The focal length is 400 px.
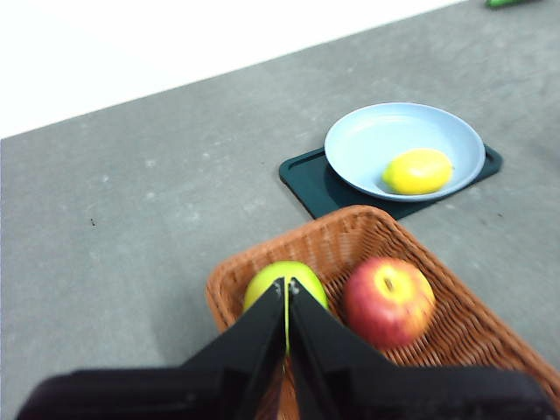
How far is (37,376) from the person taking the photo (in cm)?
37.2

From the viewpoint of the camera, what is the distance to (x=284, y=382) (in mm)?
334

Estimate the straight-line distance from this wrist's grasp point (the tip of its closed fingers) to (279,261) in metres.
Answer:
0.26

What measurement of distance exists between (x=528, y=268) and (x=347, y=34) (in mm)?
635

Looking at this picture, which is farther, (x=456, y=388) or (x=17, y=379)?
(x=17, y=379)

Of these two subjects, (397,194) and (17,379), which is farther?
(397,194)

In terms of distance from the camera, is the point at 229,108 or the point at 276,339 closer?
the point at 276,339

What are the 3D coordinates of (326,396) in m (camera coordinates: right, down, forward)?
(0.007, 0.034, 0.073)

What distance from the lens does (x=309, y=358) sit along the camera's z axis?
8.6cm

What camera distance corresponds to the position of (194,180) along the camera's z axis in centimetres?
56.0

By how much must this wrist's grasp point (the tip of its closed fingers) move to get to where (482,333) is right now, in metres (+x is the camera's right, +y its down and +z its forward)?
(0.157, 0.072, 0.187)

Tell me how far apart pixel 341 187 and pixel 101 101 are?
460 mm

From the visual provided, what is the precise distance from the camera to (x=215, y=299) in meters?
0.34

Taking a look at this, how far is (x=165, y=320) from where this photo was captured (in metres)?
0.41

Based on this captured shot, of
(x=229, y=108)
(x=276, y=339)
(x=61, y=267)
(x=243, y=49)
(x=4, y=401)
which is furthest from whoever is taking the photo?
(x=243, y=49)

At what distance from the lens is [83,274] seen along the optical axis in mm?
454

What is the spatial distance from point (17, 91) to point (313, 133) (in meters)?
0.47

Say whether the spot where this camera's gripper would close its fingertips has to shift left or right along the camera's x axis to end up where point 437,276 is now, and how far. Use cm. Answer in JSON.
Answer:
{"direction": "right", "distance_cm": 13.2}

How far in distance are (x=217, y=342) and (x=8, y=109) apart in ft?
2.37

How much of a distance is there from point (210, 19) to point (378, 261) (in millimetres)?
563

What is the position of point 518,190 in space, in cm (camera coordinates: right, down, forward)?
(29.3, -2.6, 50.5)

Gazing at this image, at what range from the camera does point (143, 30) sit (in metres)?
0.66

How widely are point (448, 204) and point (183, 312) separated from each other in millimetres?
339

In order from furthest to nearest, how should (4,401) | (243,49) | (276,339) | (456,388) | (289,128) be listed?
1. (243,49)
2. (289,128)
3. (4,401)
4. (276,339)
5. (456,388)

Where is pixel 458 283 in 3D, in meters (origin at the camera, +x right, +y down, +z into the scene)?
(0.147, 0.063, 0.342)

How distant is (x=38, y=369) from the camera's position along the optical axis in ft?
1.24

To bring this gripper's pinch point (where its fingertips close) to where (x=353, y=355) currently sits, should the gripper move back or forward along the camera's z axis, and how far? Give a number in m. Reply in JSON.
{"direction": "back", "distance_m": 0.051}
